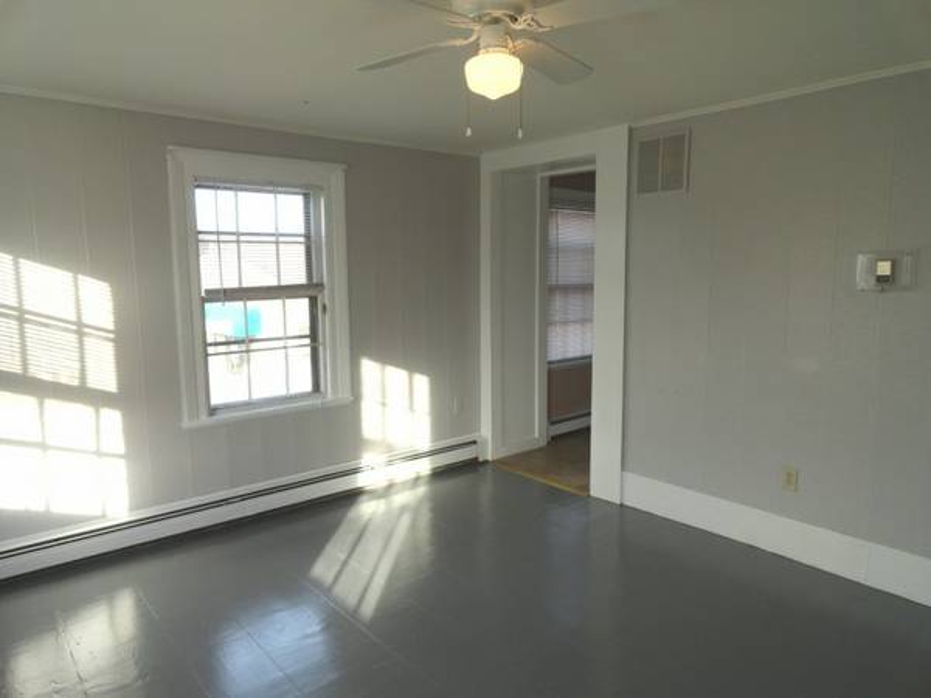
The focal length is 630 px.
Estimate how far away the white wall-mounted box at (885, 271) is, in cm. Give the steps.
Edge pixels: (855, 272), (914, 271)
Real span: about 26.7 cm
Span in the image = sqrt((914 - 855)^2 + (272 - 271)^2) = 59 px
Depth = focal length * real span / span in the image = 630 * 26.7 / 59 = 285.1 cm
